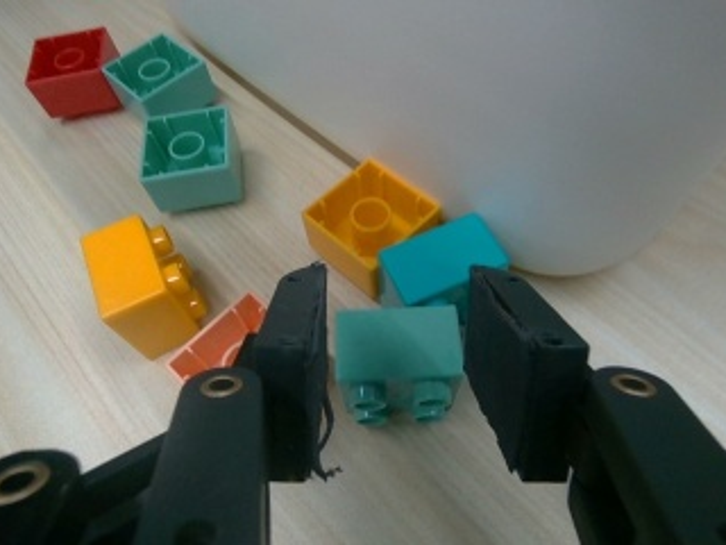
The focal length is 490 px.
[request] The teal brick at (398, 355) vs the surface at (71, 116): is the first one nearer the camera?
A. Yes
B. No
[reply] A
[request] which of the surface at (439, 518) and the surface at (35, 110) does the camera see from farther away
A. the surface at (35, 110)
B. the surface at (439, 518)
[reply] A
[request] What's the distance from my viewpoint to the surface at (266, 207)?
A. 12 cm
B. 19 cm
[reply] B
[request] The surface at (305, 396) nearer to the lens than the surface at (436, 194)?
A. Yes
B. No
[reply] A
